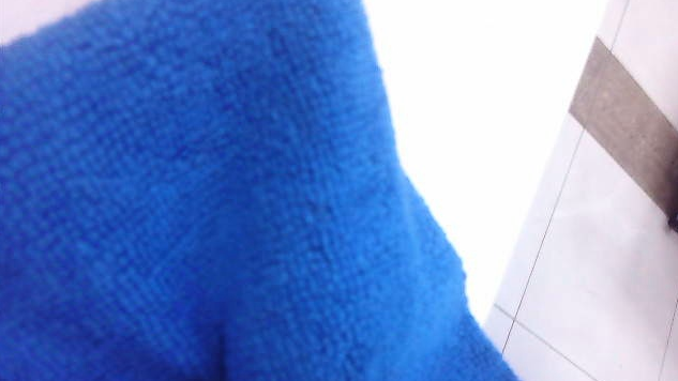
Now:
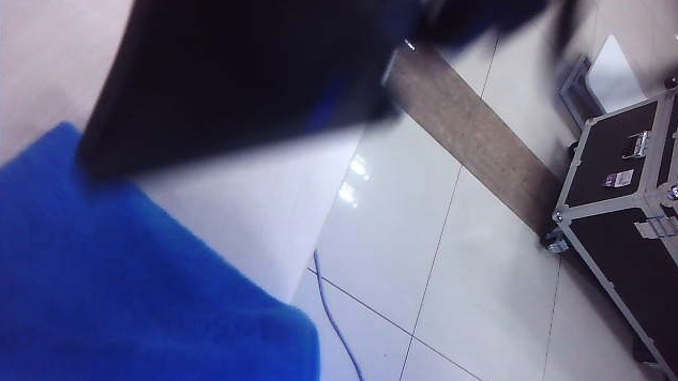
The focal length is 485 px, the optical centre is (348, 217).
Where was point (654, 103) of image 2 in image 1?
out of view
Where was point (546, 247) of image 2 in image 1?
[676, 230]
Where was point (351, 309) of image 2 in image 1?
hidden
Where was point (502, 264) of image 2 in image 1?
[623, 247]
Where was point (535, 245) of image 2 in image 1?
[661, 227]
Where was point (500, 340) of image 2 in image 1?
[614, 333]
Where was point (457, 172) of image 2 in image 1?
[578, 137]
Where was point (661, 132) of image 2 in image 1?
out of view
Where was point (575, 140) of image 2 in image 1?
out of view
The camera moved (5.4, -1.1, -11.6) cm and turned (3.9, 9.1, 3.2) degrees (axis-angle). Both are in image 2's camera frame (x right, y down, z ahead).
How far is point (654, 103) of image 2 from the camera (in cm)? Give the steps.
Same point in image 1: out of view, so can't triangulate
Depth by eye ≈ 189.1 cm
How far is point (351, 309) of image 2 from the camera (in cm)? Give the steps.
Same point in image 1: hidden, so can't triangulate
Depth by eye ≈ 126.8 cm
